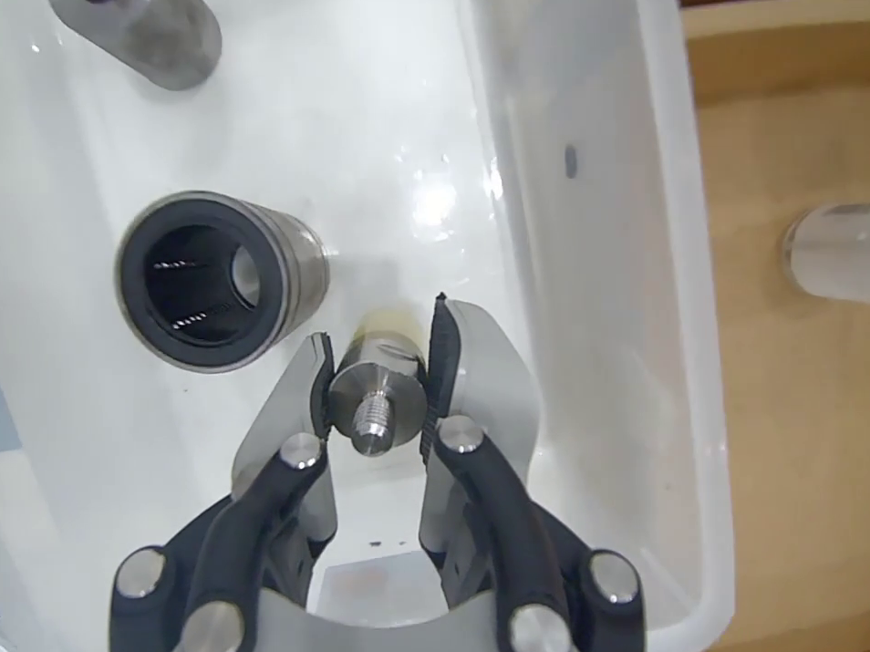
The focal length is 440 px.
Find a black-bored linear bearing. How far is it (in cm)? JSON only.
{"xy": [215, 294], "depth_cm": 16.6}
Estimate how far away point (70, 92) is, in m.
0.17
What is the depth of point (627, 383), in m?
0.12
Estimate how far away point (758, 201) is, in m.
0.17
